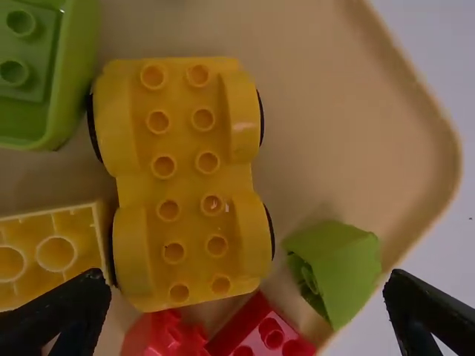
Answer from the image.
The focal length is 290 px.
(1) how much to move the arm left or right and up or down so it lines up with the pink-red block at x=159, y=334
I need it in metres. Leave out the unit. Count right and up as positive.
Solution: (-0.033, -0.029)
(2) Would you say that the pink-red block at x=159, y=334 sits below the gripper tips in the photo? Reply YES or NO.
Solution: YES
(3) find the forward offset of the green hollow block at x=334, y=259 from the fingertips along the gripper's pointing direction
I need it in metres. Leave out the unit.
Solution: 0.021
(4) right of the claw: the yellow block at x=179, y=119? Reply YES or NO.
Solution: NO
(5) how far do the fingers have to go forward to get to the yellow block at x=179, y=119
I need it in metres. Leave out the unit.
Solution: 0.038
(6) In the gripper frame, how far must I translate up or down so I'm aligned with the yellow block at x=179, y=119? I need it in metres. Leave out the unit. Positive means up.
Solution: 0.046
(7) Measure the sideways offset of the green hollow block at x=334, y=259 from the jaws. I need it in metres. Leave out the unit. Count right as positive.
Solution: 0.036
